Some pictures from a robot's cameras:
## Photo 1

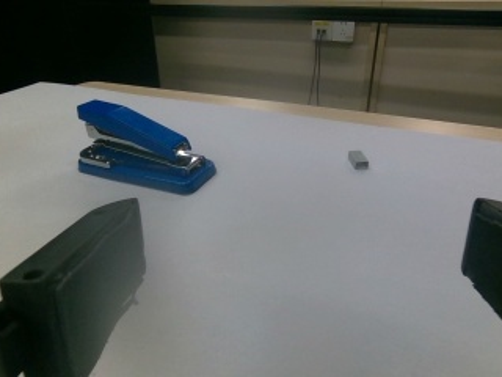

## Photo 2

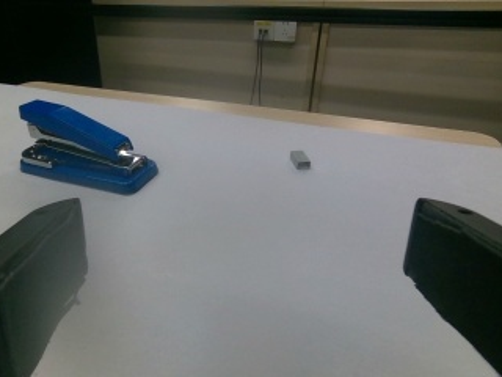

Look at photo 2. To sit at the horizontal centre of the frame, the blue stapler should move right.
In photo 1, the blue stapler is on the left.
